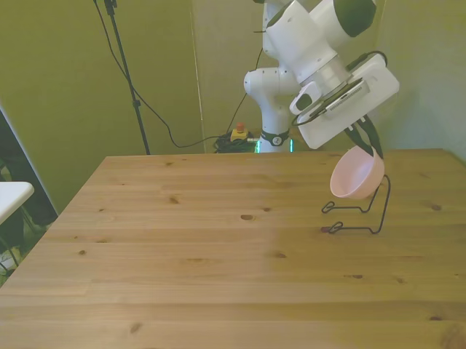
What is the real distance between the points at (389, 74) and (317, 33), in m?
0.15
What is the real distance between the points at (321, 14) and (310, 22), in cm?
5.9
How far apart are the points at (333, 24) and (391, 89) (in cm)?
16.3
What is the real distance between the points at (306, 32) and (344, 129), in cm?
19.6
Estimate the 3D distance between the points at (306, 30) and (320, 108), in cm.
14.1
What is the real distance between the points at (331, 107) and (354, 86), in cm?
5.4
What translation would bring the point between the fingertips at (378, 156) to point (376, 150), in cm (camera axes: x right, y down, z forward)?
-0.8, -1.2, -0.4
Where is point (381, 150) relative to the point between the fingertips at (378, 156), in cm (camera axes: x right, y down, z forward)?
-0.3, -1.1, -1.4
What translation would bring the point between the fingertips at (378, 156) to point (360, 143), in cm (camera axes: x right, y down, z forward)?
-4.4, -2.5, -1.3
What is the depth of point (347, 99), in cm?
55.0
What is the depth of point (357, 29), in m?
0.54
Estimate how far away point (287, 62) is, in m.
0.54
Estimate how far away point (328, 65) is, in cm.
51.4
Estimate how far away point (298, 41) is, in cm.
50.7
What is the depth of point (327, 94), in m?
0.53
